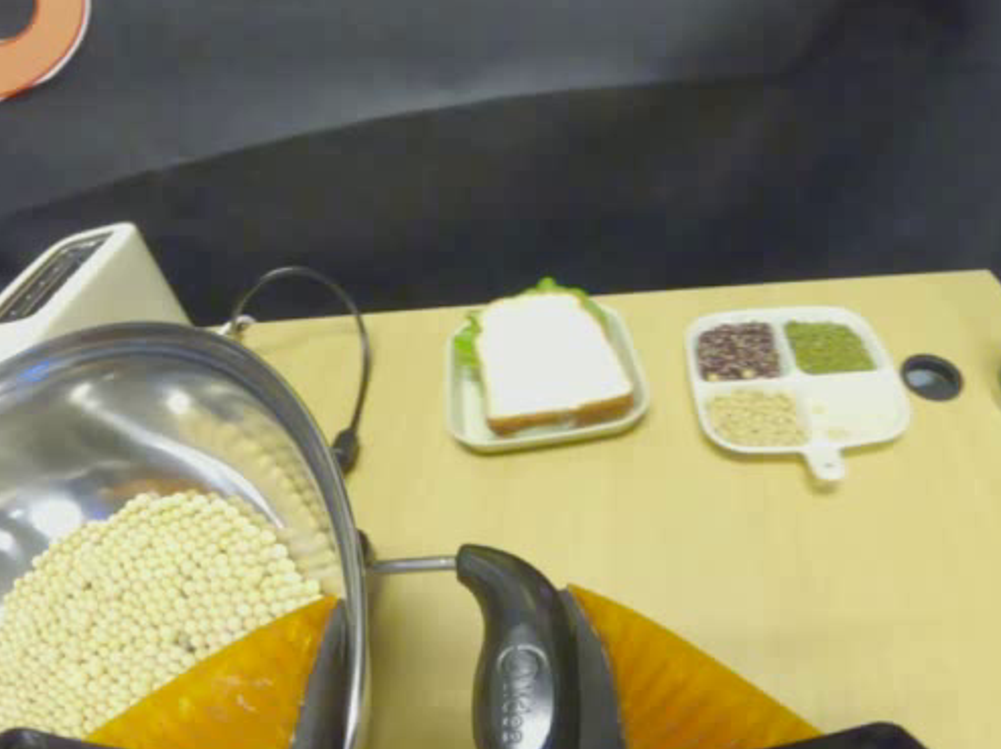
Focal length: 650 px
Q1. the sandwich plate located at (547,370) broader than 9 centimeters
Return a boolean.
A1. True

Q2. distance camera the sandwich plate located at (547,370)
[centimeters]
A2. 48.2 centimeters.

